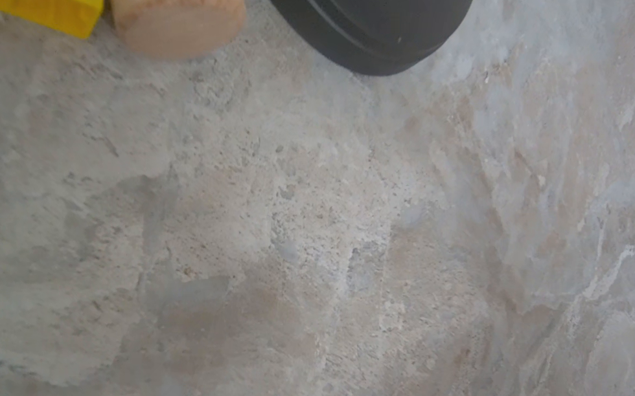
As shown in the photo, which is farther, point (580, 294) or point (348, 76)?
point (580, 294)

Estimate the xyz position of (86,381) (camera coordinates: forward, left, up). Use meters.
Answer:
(0.088, 0.053, -0.039)

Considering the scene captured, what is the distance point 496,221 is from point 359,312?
0.096m

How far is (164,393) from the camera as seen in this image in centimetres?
10.0

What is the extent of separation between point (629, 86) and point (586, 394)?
19.4 centimetres

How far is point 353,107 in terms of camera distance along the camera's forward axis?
15.5cm

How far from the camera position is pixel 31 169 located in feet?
0.287

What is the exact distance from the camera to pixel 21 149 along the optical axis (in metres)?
0.087

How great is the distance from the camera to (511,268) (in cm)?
21.8

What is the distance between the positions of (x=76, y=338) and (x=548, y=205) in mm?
236

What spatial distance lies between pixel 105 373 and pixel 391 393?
0.104 meters

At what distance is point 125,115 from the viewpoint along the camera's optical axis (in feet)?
0.336

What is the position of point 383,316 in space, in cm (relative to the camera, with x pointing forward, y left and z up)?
(15.6, -2.3, -4.1)

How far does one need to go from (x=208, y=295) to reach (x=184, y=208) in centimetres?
2.3

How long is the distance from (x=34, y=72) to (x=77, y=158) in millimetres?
18

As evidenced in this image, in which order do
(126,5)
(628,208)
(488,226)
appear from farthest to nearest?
1. (628,208)
2. (488,226)
3. (126,5)

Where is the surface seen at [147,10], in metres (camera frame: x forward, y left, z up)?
(0.090, 0.035, 0.034)

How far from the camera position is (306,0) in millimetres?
132

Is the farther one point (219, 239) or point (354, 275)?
point (354, 275)

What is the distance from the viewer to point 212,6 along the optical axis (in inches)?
3.71

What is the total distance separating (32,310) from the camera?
0.275 ft

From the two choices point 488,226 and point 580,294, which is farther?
point 580,294

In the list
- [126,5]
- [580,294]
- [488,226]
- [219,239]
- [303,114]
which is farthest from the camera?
[580,294]
